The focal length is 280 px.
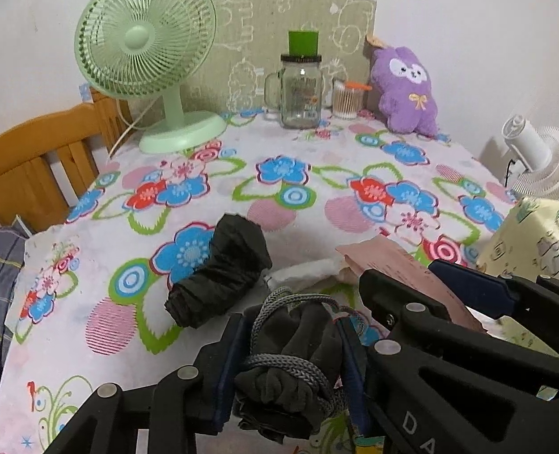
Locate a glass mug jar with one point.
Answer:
[301, 92]

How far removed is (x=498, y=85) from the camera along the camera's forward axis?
0.532m

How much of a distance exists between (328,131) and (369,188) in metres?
0.191

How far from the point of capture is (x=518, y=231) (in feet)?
0.532

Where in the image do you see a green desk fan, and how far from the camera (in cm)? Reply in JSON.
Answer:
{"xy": [151, 50], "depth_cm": 28.6}

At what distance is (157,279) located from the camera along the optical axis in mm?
233

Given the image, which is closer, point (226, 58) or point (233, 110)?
point (226, 58)

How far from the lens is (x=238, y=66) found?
0.514 metres

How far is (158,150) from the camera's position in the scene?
1.436ft

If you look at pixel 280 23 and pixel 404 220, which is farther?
pixel 280 23

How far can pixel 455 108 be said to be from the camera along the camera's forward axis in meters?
0.597

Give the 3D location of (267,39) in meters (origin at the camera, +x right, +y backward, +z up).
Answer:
(-0.029, -0.480, 0.395)

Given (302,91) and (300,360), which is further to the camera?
(302,91)

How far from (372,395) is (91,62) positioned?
470mm

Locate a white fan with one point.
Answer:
[544, 161]

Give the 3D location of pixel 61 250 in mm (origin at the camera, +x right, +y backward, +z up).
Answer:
(-275, -266, -22)

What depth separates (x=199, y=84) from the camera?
0.529m

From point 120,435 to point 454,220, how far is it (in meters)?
0.355

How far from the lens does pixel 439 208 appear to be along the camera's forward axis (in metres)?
0.306

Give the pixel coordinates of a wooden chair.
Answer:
(26, 170)

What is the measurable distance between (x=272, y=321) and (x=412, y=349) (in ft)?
0.198

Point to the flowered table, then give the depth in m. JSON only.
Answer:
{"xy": [196, 188], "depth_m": 0.342}

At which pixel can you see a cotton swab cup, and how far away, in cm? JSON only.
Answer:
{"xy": [348, 99], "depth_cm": 50.6}
